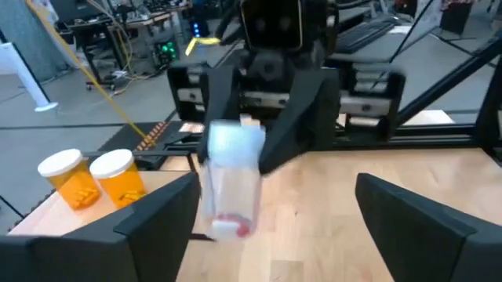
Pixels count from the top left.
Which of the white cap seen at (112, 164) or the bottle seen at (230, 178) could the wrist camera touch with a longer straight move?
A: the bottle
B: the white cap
B: the white cap
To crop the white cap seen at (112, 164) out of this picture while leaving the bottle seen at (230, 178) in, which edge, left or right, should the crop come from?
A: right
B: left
B: left
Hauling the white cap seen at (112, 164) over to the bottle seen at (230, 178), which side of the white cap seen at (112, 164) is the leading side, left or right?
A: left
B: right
B: right
